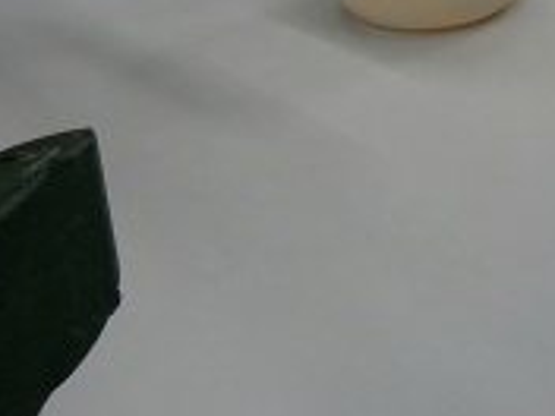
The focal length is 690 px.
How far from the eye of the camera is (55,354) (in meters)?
0.084

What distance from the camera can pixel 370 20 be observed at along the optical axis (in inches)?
13.54

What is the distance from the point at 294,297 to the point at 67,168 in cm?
12.8

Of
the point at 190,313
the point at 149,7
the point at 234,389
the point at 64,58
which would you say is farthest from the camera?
the point at 149,7

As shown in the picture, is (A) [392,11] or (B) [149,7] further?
(B) [149,7]

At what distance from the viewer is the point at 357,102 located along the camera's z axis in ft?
0.956

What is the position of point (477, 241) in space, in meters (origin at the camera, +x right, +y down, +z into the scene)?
(0.063, 0.011, 0.210)

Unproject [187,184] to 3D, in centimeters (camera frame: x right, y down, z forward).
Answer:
(-3.2, -0.9, 26.5)

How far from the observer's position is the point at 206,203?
0.832 feet

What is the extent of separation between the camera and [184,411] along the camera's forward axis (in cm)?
18.4

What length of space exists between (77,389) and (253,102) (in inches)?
5.92

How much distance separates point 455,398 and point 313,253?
0.070 m

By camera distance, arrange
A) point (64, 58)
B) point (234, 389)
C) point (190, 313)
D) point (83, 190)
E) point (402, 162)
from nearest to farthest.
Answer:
1. point (83, 190)
2. point (234, 389)
3. point (190, 313)
4. point (402, 162)
5. point (64, 58)

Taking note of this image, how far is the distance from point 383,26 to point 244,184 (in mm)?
137

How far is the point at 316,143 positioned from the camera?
0.272 metres

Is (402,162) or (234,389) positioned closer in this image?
(234,389)

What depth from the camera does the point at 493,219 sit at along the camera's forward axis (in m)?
0.216

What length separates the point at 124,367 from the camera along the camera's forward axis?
200 millimetres

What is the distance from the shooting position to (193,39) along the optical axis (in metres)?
0.372

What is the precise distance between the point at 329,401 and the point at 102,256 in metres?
0.099

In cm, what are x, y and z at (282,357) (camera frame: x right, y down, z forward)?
(0.2, 4.0, 19.0)

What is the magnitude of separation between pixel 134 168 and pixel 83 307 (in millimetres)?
195
